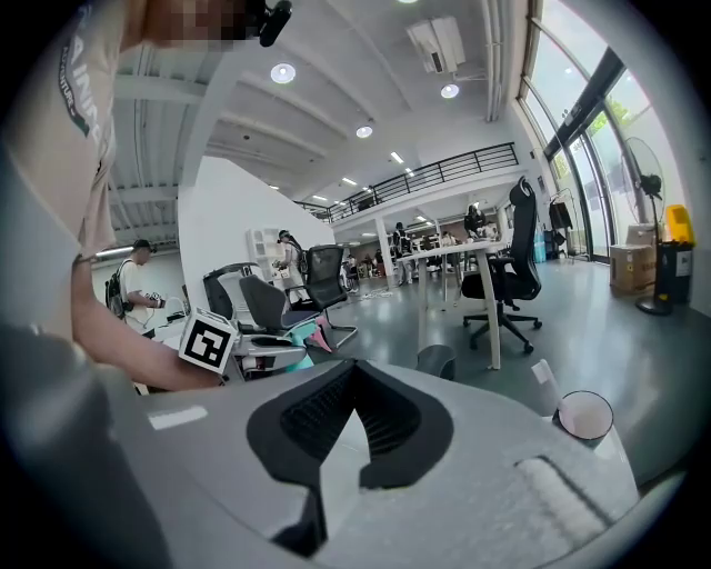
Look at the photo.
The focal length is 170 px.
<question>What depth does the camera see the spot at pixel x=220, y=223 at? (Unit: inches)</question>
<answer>91.7 in</answer>
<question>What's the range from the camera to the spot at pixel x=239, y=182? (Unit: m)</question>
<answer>2.814 m</answer>
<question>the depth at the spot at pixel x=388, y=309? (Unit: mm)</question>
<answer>2441 mm</answer>
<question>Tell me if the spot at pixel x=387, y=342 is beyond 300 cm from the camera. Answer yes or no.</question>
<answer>no</answer>
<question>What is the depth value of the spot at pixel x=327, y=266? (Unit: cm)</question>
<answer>159.5 cm</answer>
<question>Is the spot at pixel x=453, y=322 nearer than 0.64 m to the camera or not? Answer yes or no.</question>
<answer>no</answer>
